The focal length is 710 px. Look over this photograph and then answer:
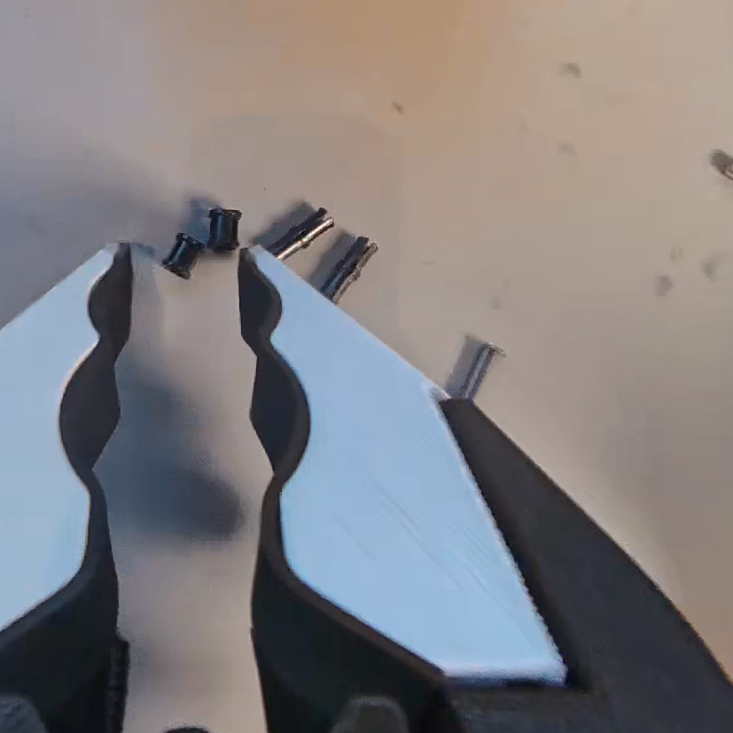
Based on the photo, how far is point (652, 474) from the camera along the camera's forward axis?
183mm

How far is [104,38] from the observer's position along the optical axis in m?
0.149

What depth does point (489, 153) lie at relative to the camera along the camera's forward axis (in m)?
0.174

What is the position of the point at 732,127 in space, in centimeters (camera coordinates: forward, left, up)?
(19.1, -8.1, 5.8)

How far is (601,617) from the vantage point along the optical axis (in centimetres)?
7.7

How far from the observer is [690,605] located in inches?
7.26

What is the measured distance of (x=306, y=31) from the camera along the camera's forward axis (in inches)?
6.40

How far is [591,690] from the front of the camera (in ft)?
0.231

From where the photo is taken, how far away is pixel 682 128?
0.188m

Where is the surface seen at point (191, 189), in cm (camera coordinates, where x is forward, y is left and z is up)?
(15.4, 4.1, 4.0)

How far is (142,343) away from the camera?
0.492 feet

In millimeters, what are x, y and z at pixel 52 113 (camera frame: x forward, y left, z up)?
(145, 71, 57)
